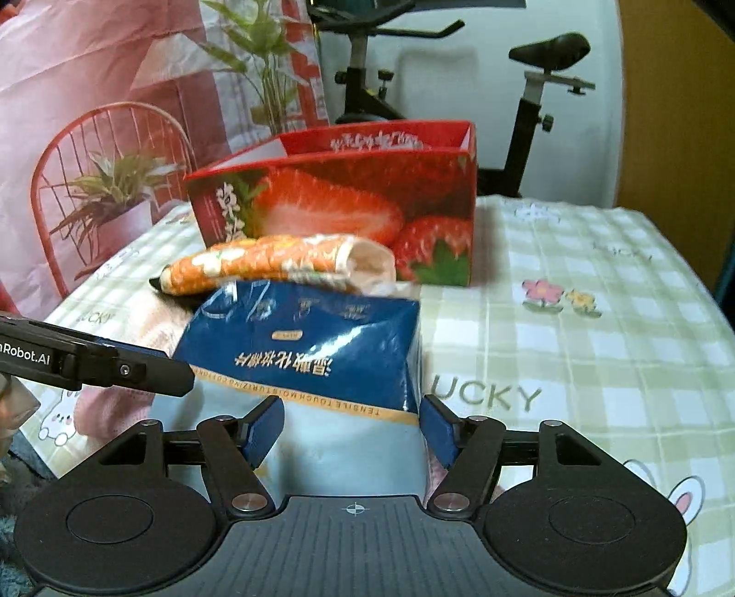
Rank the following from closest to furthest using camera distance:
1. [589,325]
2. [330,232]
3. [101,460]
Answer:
[101,460] → [589,325] → [330,232]

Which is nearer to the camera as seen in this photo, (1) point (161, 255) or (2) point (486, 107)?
(1) point (161, 255)

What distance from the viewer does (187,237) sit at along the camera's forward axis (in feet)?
1.75

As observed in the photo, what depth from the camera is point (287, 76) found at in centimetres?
81.3

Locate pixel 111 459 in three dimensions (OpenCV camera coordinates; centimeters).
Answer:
(-5.9, 3.4, 6.3)

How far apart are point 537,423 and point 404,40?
142.2 centimetres

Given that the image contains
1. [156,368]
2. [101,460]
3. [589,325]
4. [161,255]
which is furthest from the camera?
[161,255]

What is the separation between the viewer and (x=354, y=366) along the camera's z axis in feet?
0.48

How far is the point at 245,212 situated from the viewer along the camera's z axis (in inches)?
13.15

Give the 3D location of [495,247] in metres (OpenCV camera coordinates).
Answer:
(0.162, -0.083, 0.359)

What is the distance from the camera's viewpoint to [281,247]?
227 mm

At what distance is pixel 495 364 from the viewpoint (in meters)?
0.23

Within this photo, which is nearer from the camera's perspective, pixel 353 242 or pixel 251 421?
pixel 251 421

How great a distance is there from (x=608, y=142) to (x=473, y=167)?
40.00 inches

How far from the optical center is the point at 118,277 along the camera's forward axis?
46.2 cm

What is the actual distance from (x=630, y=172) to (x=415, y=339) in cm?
64.2

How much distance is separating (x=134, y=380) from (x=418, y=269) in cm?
25.2

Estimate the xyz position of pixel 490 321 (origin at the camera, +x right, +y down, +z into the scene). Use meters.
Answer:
(0.114, 0.000, 0.266)

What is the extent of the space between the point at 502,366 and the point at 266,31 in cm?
102.9

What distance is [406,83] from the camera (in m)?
1.12

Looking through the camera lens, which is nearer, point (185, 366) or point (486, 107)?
point (185, 366)

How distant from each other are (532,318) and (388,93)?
4.329 ft

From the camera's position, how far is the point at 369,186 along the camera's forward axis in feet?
0.90
